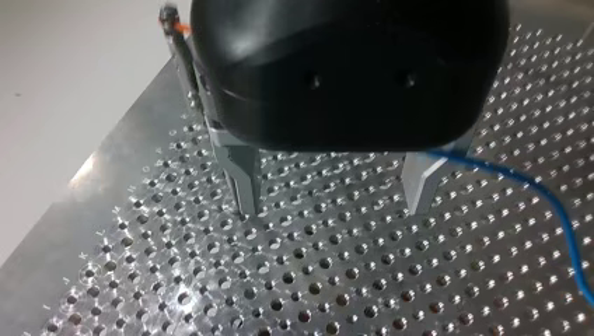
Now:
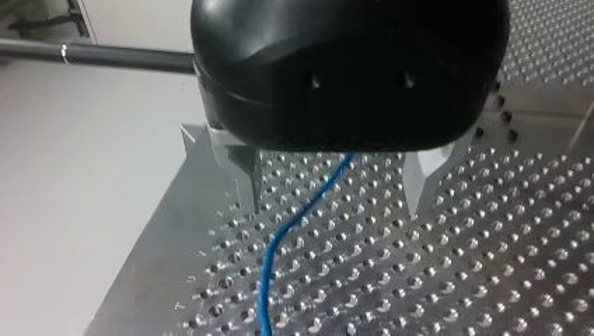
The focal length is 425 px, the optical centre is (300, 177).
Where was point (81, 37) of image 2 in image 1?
out of view
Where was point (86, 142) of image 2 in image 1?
out of view
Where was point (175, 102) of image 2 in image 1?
out of view
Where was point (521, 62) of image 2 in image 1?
out of view
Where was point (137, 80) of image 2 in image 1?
out of view
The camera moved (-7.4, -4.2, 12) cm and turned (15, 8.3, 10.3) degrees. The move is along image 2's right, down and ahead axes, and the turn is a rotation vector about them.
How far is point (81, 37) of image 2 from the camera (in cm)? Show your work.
Same point in image 1: out of view, so can't triangulate
Estimated depth ≈ 202.2 cm
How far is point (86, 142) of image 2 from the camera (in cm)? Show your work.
Same point in image 1: out of view, so can't triangulate
Estimated depth ≈ 151.8 cm
